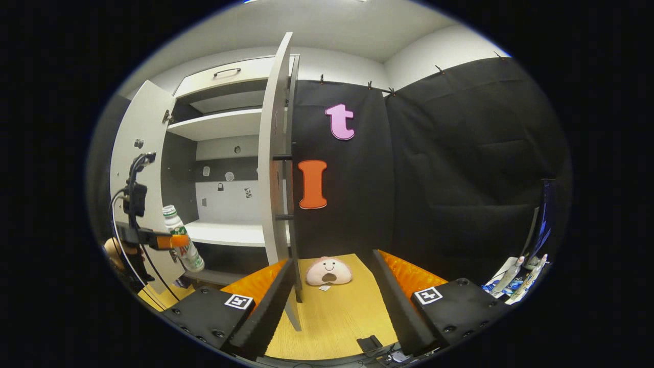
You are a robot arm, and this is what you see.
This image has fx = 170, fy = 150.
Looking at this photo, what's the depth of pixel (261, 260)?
Approximately 25.8 in.
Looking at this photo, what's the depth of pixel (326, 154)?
Approximately 40.6 in.
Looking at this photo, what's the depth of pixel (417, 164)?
Approximately 37.5 in.
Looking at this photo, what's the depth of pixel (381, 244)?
Approximately 44.4 in.
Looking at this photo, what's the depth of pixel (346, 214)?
Approximately 42.1 in.
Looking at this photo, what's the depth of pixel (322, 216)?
Approximately 40.8 in.
